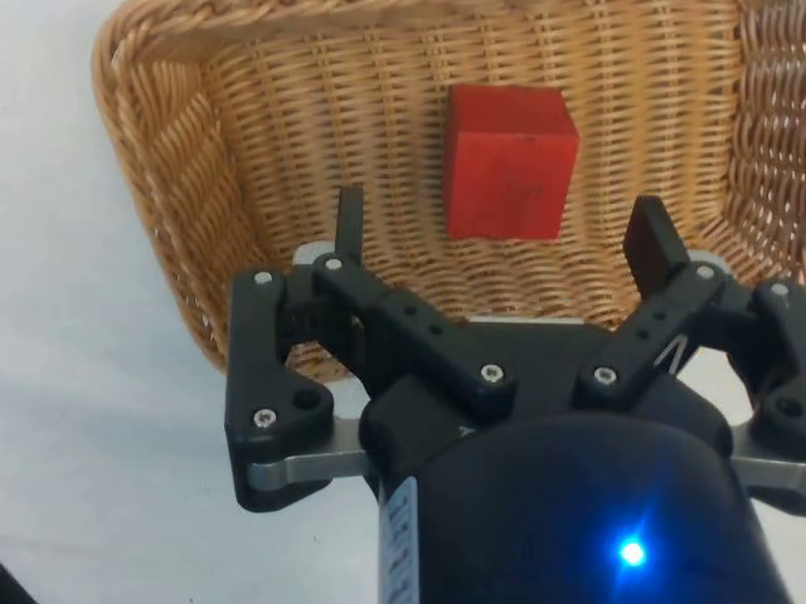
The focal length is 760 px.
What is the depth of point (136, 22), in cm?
27.7
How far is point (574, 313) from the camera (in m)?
0.39
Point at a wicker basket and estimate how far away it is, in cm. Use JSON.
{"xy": [244, 107], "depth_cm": 35.0}
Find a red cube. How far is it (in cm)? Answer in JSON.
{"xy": [510, 139], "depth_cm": 30.7}
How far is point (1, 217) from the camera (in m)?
0.40
